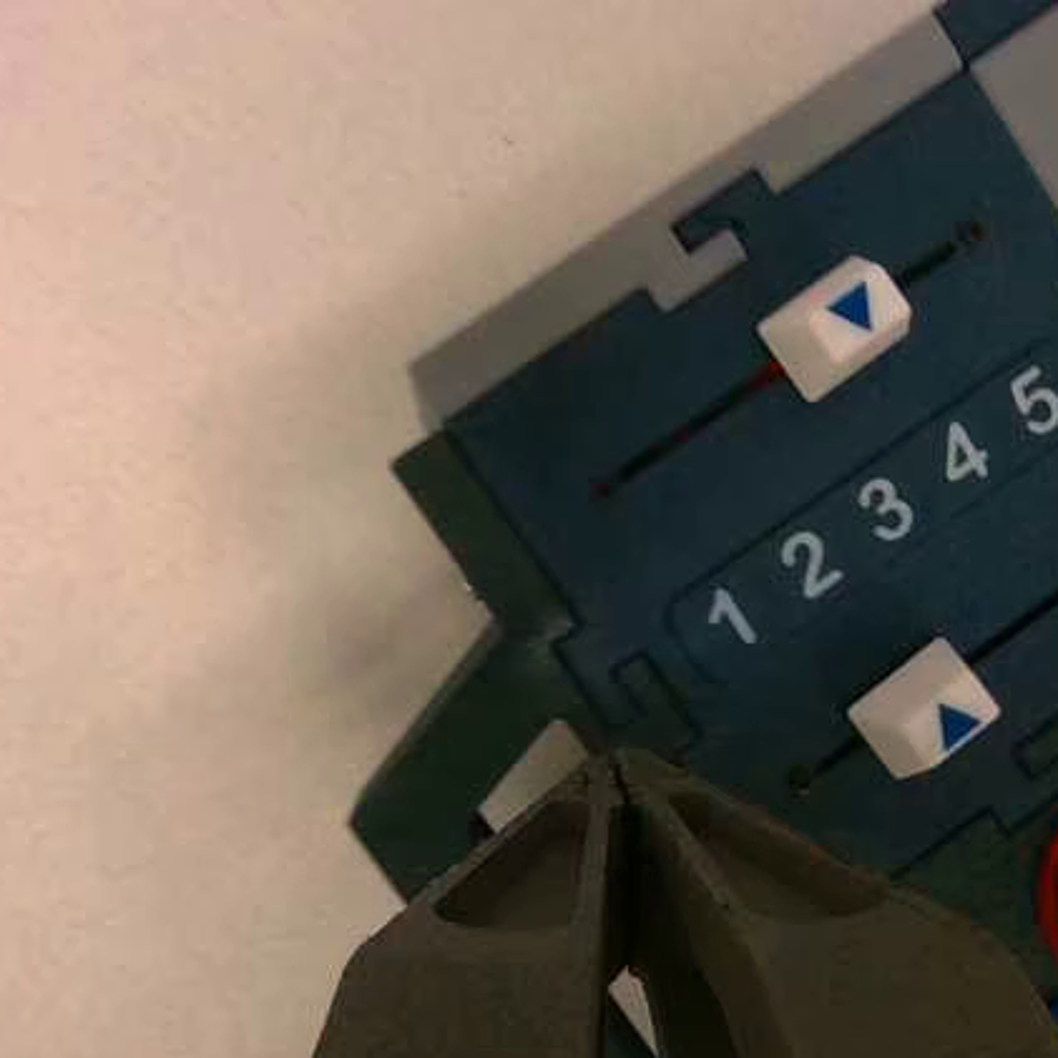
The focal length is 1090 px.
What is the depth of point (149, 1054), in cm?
25.2
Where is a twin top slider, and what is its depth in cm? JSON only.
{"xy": [835, 322], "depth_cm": 15.3}
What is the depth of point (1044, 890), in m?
0.17
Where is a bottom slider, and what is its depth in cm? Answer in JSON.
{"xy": [921, 709], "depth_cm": 15.7}
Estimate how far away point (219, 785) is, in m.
0.25
